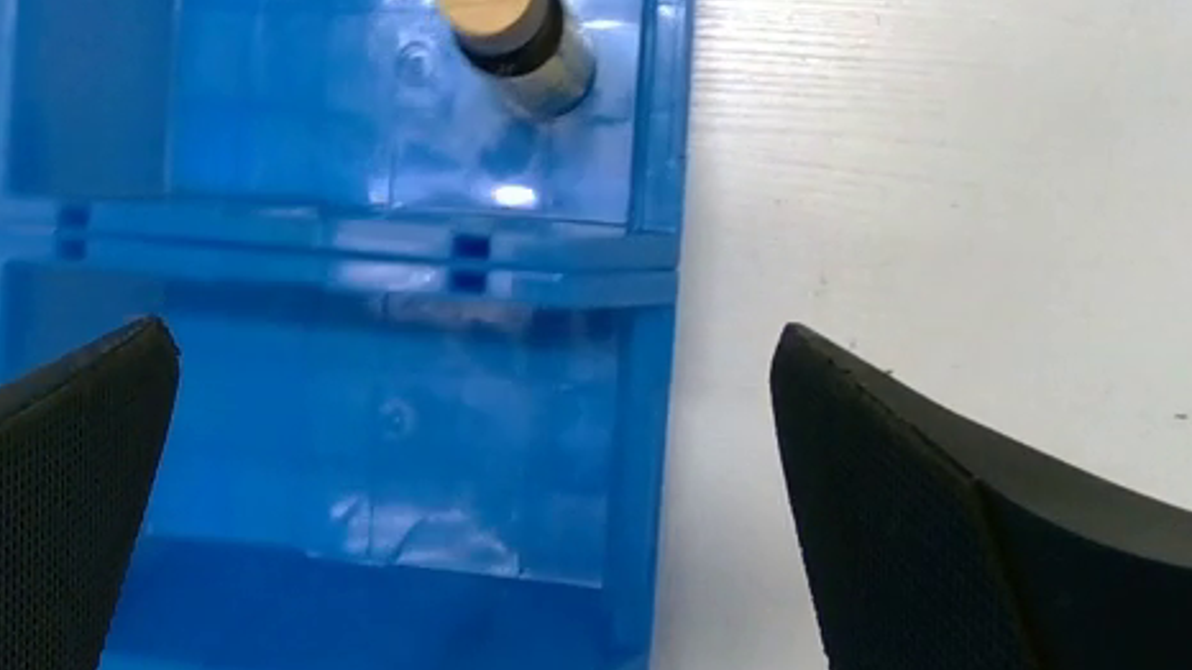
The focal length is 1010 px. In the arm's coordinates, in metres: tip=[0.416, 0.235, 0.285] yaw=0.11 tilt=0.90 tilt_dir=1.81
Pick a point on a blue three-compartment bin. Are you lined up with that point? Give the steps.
Blue three-compartment bin: pixel (384, 627)
Spot straight below the gripper: (575, 292)
Offset right in the picture ≈ -0.073 m
Offset up in the picture ≈ -0.127 m
Picture right, in the arm's axes = (cos(yaw), sin(yaw)) = (cos(0.11), sin(0.11)) = (0.994, 0.110)
Picture up, in the arm's axes = (-sin(yaw), cos(yaw)) = (-0.110, 0.994)
Move = offset right × picture right + offset up × picture up = -0.073 × (0.994, 0.110) + (-0.127) × (-0.110, 0.994) = (-0.059, -0.134) m
Target = tip + move = (0.416, 0.235) + (-0.059, -0.134) = (0.357, 0.101) m
Distance to move = √((-0.059)² + (-0.134)²) = 0.146 m
Lined up (within 0.02 m)? 0.146 ≥ 0.02, so no
